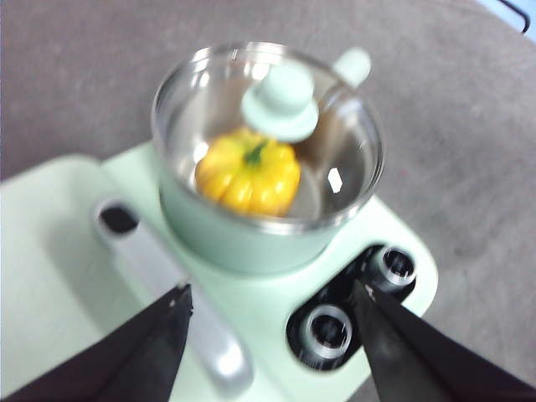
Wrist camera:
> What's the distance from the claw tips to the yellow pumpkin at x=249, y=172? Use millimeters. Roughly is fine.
roughly 166 mm
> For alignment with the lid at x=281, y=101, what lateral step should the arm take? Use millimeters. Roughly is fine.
About 3 mm to the right.
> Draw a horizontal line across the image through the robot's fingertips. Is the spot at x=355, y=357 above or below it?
The spot at x=355, y=357 appears below the robot's fingertips in the image.
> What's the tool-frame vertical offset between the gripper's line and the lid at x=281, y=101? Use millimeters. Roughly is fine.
Target offset 47 mm up.
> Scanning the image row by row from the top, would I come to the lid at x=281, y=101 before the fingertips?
Yes.
